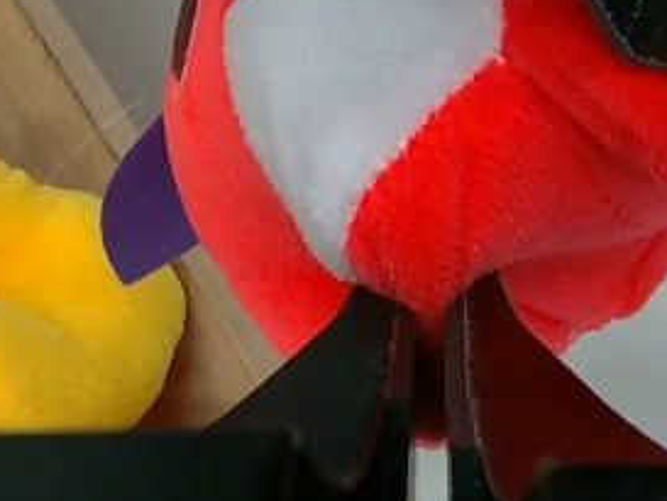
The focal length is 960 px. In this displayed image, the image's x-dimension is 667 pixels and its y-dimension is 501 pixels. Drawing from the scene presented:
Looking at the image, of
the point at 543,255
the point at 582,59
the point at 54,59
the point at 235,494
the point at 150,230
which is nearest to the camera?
the point at 235,494

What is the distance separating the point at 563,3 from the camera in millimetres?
105

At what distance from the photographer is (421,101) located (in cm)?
11.1

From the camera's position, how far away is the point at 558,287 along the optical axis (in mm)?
141

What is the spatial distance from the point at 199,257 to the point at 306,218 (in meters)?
0.185

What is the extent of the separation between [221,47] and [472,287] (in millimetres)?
47

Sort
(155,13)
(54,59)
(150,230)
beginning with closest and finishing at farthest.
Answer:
(150,230) → (54,59) → (155,13)

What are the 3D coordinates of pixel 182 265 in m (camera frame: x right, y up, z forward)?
(-0.046, -0.004, 0.299)

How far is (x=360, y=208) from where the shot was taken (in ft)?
0.374

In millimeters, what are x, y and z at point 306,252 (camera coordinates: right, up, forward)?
(-4, 0, 137)

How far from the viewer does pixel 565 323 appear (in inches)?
5.91

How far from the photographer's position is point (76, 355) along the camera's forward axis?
0.828ft

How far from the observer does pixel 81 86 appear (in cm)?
31.7

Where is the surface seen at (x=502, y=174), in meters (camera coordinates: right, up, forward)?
(0.020, 0.009, 0.112)

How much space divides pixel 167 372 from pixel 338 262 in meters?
0.175

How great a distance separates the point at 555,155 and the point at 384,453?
0.167ft

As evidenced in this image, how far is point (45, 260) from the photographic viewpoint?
265mm

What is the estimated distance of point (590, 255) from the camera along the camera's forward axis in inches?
5.43

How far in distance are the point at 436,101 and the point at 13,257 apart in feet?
0.596

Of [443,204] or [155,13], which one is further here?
[155,13]

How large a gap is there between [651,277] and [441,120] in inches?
2.18

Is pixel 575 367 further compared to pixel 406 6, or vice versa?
pixel 575 367

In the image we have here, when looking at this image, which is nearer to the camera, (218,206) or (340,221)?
(340,221)
